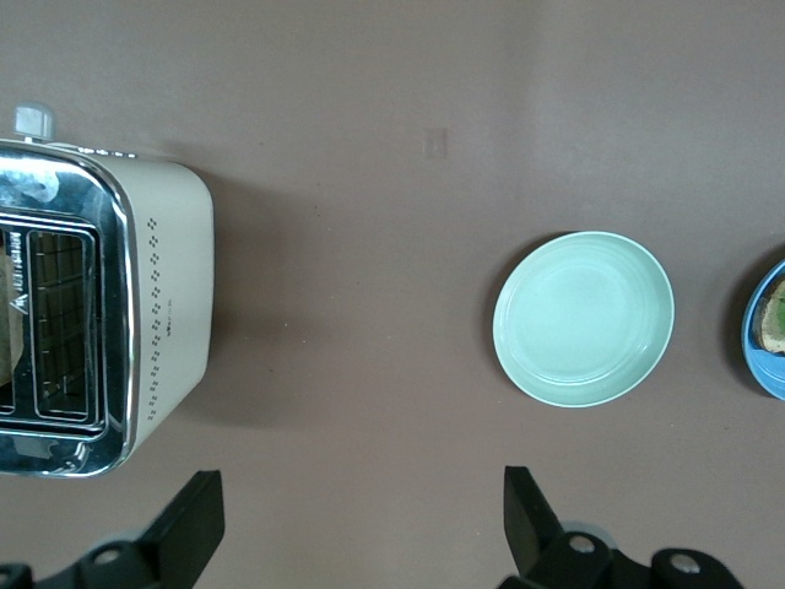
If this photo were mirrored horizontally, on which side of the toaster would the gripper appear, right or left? left
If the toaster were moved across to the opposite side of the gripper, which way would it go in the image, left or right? right
